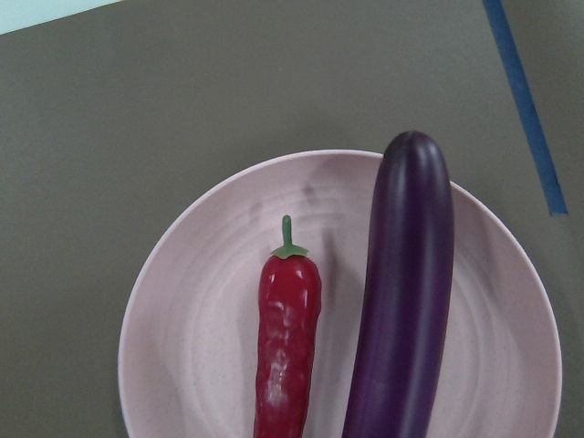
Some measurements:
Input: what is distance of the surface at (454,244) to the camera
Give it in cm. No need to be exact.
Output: ~23 cm
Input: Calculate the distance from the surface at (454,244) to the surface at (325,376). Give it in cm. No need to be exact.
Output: ~10 cm
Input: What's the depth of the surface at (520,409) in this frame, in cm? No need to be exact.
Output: ~22 cm
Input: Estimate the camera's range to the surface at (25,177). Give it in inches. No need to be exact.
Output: ~10 in
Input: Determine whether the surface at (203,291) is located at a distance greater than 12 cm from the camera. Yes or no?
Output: Yes
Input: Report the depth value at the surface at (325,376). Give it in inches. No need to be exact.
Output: ~9 in
